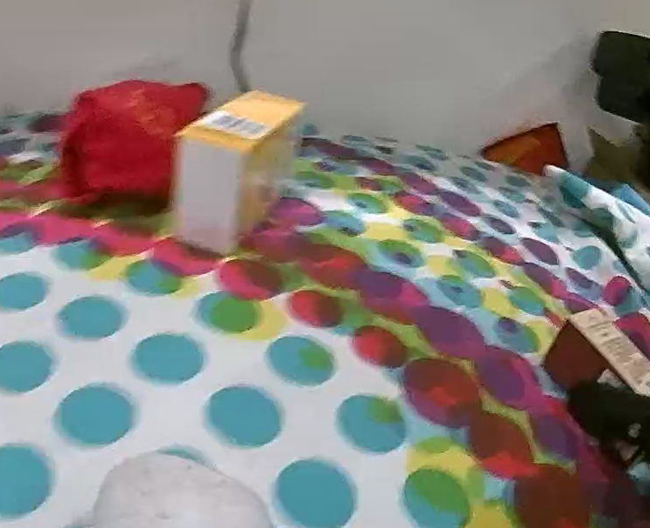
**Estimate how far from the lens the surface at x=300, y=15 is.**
Close to 34.5 cm.

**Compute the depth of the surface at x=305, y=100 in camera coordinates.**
38.1 cm or so.

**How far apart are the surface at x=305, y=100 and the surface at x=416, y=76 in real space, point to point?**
roughly 8.8 cm

